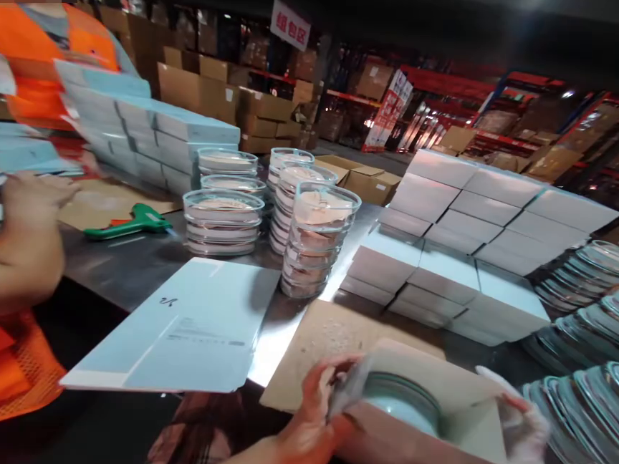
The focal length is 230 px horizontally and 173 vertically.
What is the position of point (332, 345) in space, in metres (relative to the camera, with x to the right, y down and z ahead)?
(0.047, 0.301, 0.451)

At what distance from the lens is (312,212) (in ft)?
1.344

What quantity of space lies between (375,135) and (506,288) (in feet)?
27.432

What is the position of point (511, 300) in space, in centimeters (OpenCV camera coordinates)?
(40.9, 18.5, 39.6)

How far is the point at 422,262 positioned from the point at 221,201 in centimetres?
51.1

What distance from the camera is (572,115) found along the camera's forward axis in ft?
14.586

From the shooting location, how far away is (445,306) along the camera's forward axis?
47.0 cm

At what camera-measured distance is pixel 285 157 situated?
2.232ft

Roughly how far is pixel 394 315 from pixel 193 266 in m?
0.509

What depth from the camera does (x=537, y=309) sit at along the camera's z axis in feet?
1.267

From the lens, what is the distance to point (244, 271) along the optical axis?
1.839ft

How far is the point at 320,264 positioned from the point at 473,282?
33.2 cm

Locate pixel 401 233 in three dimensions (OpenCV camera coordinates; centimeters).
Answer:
(25.2, 0.7, 58.8)

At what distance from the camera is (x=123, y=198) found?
31.97 inches

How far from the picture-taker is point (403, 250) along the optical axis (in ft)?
1.667

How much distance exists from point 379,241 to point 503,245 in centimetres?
30.7

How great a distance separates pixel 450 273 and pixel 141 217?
0.825 m

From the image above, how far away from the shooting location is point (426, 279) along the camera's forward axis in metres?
0.453
